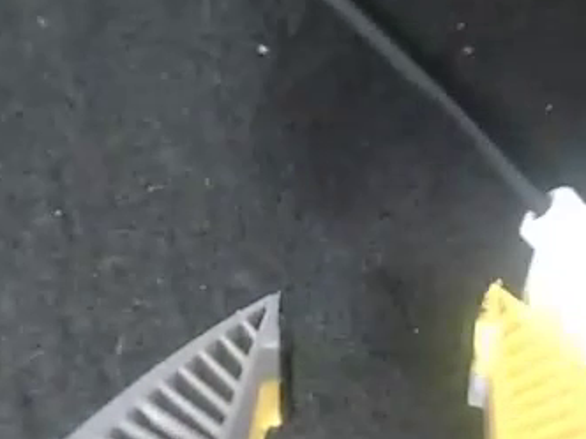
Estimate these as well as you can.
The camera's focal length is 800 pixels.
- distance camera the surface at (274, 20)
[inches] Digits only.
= 5.1
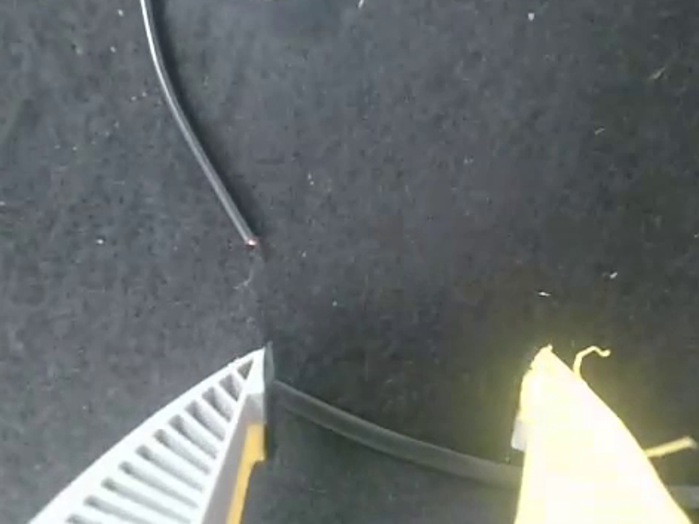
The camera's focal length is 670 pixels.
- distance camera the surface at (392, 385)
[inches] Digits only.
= 5.5
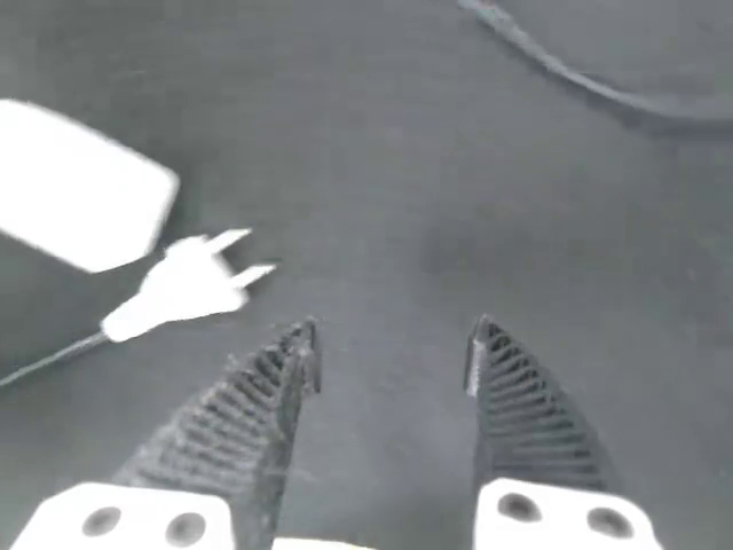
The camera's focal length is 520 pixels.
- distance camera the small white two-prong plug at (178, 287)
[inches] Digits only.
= 6.4
